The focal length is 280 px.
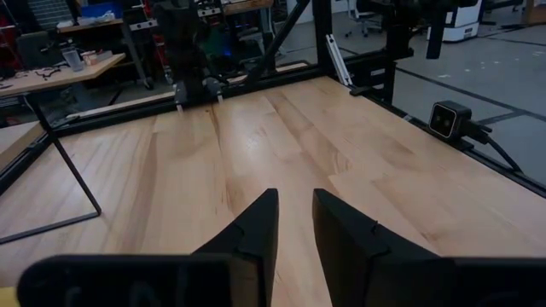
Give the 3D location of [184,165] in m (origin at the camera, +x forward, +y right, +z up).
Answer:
(0.477, -0.156, -0.015)

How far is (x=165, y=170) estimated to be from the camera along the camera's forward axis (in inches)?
18.59

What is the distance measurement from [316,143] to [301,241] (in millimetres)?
213

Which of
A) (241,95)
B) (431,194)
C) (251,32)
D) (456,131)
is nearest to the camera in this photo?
(431,194)

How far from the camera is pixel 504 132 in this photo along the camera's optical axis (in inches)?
79.25

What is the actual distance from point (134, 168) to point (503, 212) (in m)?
0.539

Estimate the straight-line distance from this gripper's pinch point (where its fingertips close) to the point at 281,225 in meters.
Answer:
0.224

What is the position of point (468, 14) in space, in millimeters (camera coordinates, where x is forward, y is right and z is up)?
(4021, 2853, 2086)

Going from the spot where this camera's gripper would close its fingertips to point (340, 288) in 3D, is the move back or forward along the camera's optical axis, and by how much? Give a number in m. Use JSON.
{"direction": "back", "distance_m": 0.032}

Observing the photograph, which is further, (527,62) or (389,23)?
(527,62)

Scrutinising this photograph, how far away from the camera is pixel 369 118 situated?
530mm

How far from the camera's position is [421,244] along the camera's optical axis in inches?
10.88

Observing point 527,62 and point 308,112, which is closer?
point 308,112

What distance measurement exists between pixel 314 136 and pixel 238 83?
0.347 meters

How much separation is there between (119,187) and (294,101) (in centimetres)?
40.9

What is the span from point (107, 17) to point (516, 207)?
16.497 ft

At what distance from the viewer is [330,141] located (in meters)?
0.474

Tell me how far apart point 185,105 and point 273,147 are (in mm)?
359

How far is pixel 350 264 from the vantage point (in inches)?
2.74

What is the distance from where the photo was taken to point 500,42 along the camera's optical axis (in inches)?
155.29

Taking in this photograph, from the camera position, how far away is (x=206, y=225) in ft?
1.123

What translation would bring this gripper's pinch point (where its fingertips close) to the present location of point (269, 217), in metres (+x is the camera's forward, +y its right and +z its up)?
(-0.030, -0.012, 0.002)

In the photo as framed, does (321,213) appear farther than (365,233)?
Yes

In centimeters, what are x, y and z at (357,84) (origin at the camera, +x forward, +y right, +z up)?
(84.2, 25.3, 21.9)

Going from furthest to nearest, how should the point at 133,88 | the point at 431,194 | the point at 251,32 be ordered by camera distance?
the point at 133,88 → the point at 251,32 → the point at 431,194

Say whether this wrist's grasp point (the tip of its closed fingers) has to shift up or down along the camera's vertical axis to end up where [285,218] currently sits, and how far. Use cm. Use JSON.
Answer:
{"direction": "down", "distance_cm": 5.6}

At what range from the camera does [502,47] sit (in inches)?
146.99
